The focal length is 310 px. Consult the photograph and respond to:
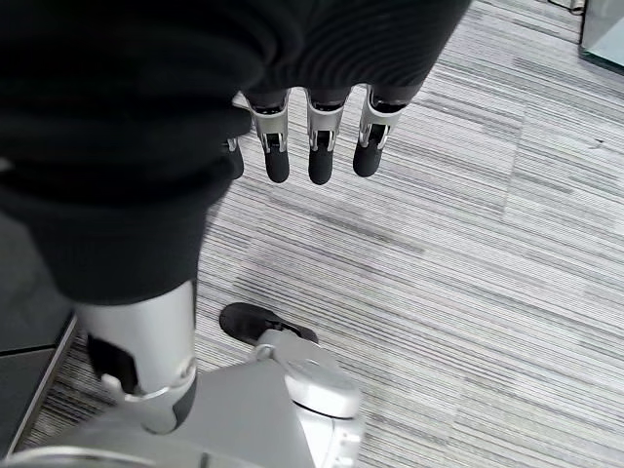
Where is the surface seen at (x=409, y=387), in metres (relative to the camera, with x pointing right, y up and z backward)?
(0.190, -0.236, -0.518)

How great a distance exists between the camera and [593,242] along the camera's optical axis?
57.4cm

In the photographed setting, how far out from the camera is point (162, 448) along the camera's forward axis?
0.381ft

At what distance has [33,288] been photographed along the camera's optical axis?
0.255m

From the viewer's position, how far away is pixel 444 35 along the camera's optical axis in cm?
7.7

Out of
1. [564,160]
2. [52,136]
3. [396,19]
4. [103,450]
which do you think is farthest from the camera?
[564,160]

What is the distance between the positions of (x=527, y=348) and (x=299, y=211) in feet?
1.535

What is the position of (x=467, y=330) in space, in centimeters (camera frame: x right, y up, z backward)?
(29.8, -14.4, -53.8)

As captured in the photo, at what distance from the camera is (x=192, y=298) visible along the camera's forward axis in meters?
0.074

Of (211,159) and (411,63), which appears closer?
(211,159)

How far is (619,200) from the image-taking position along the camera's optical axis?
59.3 centimetres

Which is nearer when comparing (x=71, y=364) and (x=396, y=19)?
(x=396, y=19)

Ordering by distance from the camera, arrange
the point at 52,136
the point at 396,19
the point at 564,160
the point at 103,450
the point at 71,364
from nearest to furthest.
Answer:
the point at 52,136 < the point at 396,19 < the point at 103,450 < the point at 71,364 < the point at 564,160

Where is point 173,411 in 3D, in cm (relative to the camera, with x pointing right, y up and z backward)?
(-3.4, -4.6, -8.5)

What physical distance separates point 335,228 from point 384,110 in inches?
17.71

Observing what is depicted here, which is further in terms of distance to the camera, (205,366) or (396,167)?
(396,167)

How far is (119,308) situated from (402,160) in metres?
0.629

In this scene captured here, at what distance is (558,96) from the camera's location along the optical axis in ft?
2.107

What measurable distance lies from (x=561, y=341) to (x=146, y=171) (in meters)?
0.708

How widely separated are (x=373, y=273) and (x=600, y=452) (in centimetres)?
47.6

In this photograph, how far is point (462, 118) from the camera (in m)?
0.630

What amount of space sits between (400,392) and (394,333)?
9.5 centimetres

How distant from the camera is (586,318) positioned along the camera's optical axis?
544 millimetres
